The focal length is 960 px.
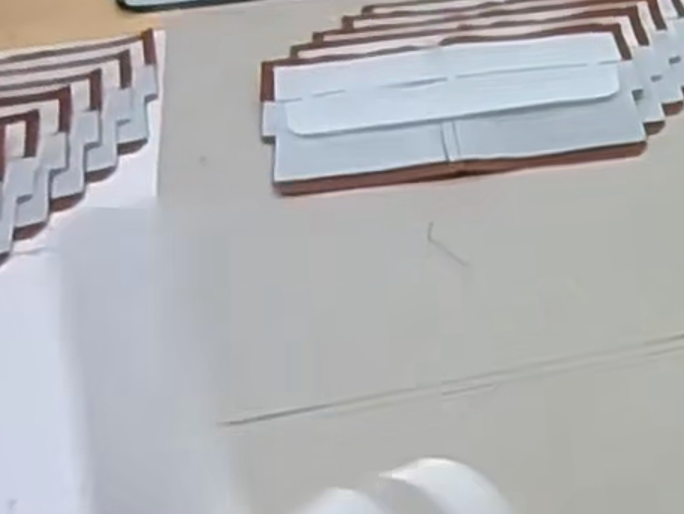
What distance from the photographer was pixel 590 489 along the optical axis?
1.382ft

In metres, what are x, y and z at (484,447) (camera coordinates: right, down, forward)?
(0.064, 0.081, 0.422)

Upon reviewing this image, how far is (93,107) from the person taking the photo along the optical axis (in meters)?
0.659

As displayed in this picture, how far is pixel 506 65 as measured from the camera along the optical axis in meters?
0.628

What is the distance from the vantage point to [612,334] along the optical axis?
0.479 metres

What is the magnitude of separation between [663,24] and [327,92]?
0.245 metres

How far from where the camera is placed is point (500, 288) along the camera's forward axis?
501mm

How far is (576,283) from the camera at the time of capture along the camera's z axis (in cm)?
50.4

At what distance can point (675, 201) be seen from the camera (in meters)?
0.543

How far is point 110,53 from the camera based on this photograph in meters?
0.703

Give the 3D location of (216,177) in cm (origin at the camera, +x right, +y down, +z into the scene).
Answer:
(-7.2, -5.0, 60.3)

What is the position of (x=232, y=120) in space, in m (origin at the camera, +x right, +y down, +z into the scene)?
(-0.067, -0.090, 0.635)

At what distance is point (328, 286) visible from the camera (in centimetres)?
49.6
